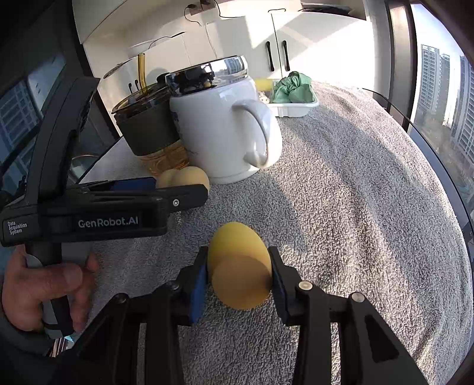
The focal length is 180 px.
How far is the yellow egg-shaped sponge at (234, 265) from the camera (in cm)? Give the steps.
Real span ~ 3.5 cm
Edges: (207, 266), (271, 264)
Span in the image = sqrt((271 - 207)**2 + (266 - 264)**2) = 64 px
Distance from the camera = focal length * real span / span in the image = 180 * 3.5 / 64 = 9.8 cm
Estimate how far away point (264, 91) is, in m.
0.295
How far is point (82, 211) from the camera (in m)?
0.068
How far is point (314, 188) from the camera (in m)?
0.160
